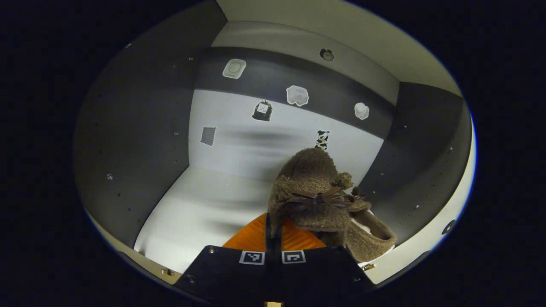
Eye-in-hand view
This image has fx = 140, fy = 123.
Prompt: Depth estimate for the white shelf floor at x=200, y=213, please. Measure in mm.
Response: approx. 187 millimeters

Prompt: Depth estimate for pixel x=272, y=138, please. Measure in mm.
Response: approx. 267 millimeters

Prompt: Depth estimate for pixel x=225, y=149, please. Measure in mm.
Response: approx. 270 millimeters

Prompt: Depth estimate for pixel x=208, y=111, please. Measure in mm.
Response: approx. 227 millimeters

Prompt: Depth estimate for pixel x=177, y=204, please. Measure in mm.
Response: approx. 182 millimeters

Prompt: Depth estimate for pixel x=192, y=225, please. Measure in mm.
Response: approx. 159 millimeters

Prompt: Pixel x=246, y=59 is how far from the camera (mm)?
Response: approx. 183 millimeters

